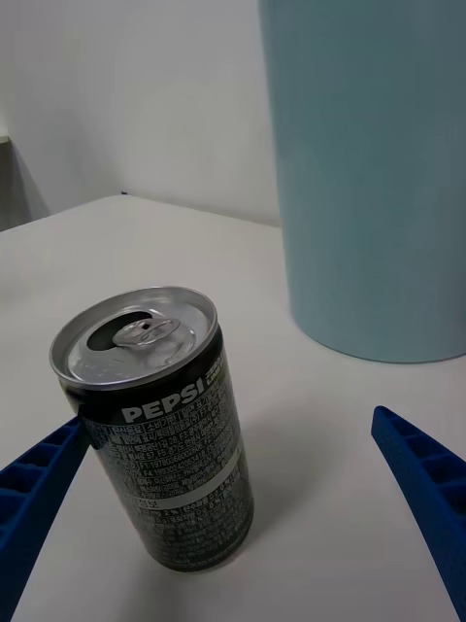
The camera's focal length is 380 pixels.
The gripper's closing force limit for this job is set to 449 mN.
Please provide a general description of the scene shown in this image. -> An opened black beverage can stands on a white surface, slightly tilted in the view, with a large pale blue cylindrical object behind it to the right. Dark blue gripper fingers are visible at the left and right edges of the image. A plain light-coloured wall forms the background.
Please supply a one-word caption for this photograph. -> Pepsi
How far is the can at (x=164, y=429) from where the picture was taken? Answer in a sentence. -> It's roughly 11 cm from the lens.
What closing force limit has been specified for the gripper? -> The specified closing force limit is 449 mN.
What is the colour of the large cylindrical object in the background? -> Pale blue
Q: distance between the spot at (x=96, y=598) and the spot at (x=410, y=95)? Tell me briefly. -> Approximately 24 cm.
